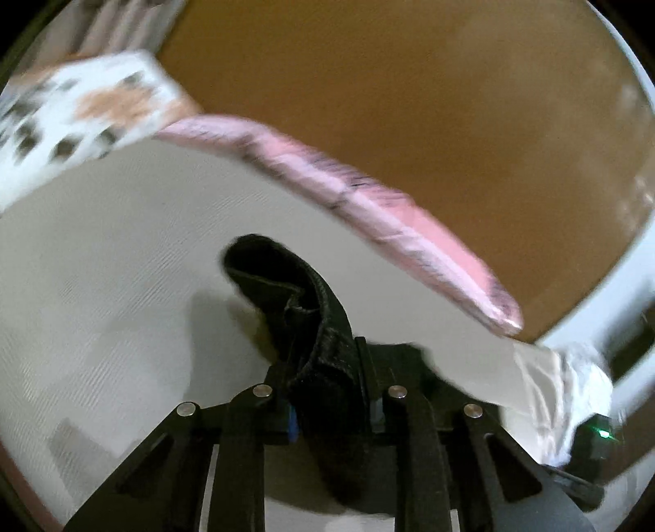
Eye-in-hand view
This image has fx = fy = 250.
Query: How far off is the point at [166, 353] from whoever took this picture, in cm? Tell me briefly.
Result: Seen from the camera, the point at [166, 353] lies at a depth of 17.7 cm.
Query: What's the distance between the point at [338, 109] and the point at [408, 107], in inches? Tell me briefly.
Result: The point at [408, 107] lies at a distance from the point at [338, 109] of about 7.1 in.
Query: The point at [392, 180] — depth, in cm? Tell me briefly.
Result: The distance between the lens and the point at [392, 180] is 62.8 cm.
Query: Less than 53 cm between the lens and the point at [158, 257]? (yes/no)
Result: yes
